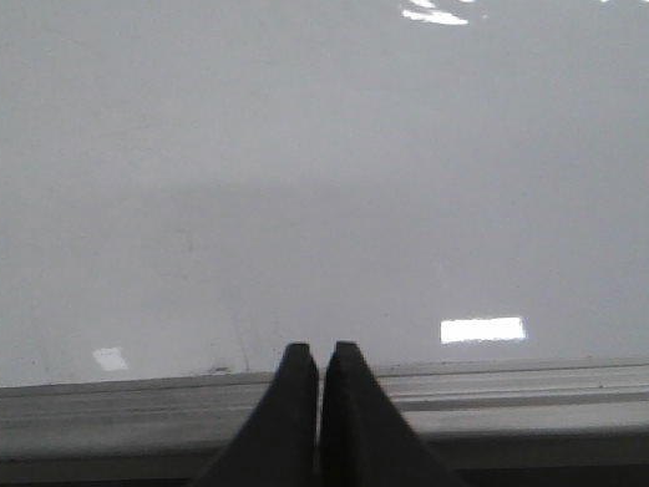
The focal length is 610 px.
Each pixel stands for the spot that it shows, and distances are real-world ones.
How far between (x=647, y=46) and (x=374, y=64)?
0.075 m

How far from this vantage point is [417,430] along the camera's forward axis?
16.8 cm

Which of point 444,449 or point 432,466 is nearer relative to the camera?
point 432,466

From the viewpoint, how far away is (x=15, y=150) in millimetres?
196

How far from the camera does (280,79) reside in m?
0.185

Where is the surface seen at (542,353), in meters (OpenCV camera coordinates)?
(0.060, 0.030, 0.171)

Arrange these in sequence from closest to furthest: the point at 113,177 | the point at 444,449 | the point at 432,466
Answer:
1. the point at 432,466
2. the point at 444,449
3. the point at 113,177

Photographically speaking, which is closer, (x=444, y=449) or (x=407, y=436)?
(x=407, y=436)

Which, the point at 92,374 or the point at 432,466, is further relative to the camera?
the point at 92,374

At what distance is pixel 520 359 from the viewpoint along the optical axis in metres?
0.172

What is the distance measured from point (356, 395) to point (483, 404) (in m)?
0.087

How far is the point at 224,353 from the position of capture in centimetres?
18.4

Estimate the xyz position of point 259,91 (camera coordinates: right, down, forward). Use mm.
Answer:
(-20, -46, 186)

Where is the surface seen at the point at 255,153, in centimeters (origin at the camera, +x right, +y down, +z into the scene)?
(-2.1, -2.7, 18.5)

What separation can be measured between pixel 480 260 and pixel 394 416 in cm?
9.5

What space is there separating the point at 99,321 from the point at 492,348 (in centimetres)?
11.7

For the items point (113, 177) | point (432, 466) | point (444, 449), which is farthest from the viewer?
point (113, 177)

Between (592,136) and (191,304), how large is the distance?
125mm

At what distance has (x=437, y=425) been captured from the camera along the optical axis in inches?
6.59

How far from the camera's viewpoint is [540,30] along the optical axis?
0.571ft

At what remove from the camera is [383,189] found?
179mm

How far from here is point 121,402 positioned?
18.5cm
